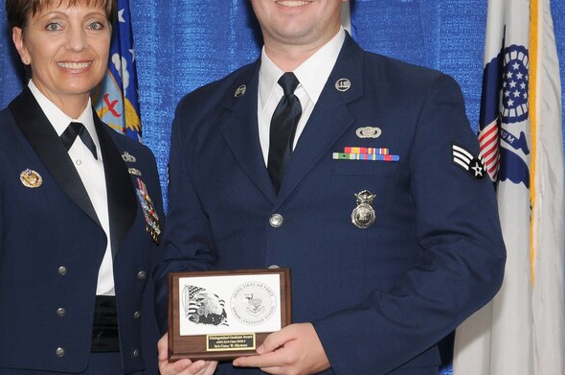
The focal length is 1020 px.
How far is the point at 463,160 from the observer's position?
2.08 meters

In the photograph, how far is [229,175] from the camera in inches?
86.2

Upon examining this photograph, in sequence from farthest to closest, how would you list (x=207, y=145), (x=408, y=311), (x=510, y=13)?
(x=510, y=13) → (x=207, y=145) → (x=408, y=311)

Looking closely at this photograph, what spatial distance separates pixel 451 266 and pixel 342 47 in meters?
0.57

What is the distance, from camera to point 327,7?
2205 mm

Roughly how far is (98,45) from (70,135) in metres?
0.24

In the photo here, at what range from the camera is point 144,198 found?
8.42ft

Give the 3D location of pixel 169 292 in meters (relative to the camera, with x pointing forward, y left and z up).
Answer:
(2.01, 0.23, -0.21)

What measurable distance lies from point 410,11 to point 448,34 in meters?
0.19

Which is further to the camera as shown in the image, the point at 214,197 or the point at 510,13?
the point at 510,13

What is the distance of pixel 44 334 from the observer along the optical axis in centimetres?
225

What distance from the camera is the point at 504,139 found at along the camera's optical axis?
12.9 ft

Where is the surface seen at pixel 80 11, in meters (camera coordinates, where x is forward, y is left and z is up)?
(2.48, 0.49, 0.43)

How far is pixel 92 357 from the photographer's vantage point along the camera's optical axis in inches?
90.6

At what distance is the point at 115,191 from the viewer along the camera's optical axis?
2.47m

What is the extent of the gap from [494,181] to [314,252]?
6.59 ft

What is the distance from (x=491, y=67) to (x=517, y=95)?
0.48 ft

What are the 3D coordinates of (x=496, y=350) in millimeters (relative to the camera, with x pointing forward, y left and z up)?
(3898, -805, -614)

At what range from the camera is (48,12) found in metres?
2.46

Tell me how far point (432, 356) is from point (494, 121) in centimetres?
203

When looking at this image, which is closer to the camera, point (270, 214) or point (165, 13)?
point (270, 214)

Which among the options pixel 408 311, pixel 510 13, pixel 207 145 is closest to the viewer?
pixel 408 311

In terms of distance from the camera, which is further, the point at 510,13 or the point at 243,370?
the point at 510,13
